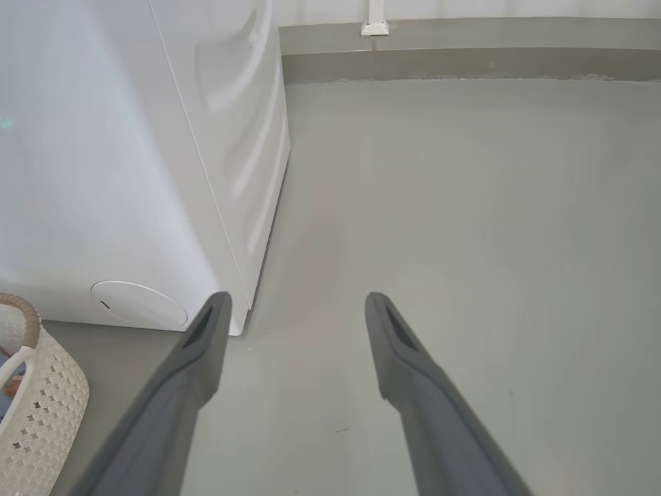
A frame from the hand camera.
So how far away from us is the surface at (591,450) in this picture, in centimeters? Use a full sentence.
Looking through the camera, the surface at (591,450) is about 34.6 centimeters away.

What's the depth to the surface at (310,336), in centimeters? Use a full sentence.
Looking through the camera, the surface at (310,336) is about 41.9 centimeters away.

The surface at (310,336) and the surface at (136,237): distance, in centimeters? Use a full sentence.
The Euclidean distance from the surface at (310,336) to the surface at (136,237) measures 23.8 centimeters.

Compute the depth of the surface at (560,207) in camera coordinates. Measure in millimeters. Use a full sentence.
Relative to the camera, the surface at (560,207) sits at a depth of 561 millimeters.

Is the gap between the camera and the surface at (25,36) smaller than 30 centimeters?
Yep

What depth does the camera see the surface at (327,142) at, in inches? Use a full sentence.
From the viewpoint of this photo, the surface at (327,142) is 27.1 inches away.

